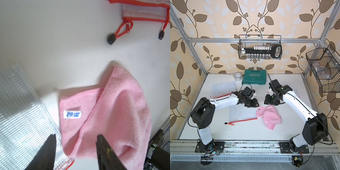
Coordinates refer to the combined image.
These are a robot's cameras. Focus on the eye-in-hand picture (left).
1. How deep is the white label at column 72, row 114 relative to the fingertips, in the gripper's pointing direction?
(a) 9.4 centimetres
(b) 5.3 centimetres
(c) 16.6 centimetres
(b)
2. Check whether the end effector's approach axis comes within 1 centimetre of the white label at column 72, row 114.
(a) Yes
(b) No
(b)
